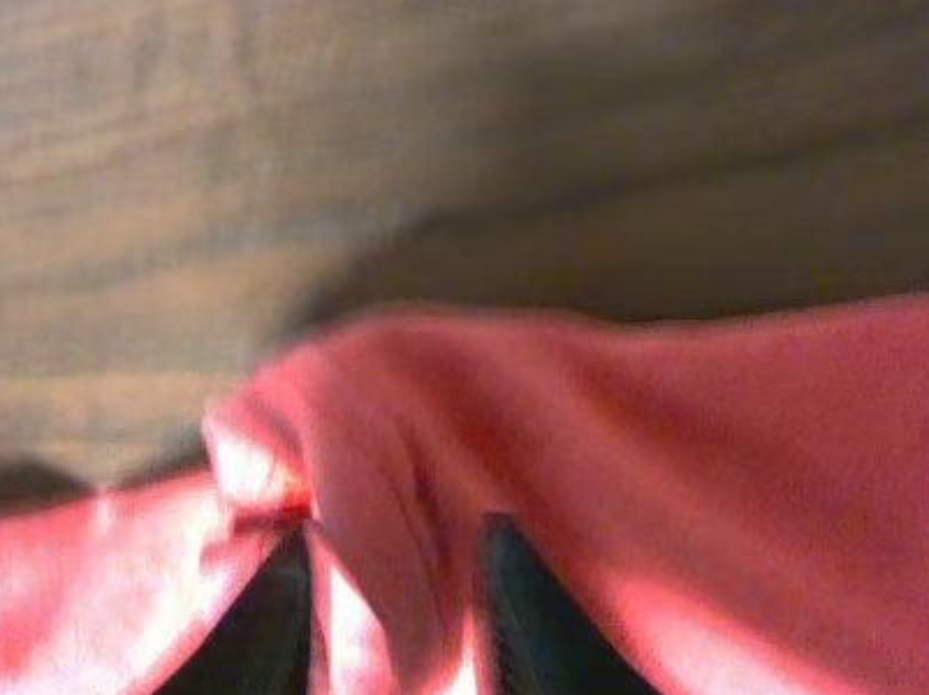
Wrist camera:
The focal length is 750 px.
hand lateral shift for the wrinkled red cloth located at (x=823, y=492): right: 6.9 centimetres
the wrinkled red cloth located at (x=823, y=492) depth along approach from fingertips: 2.6 centimetres
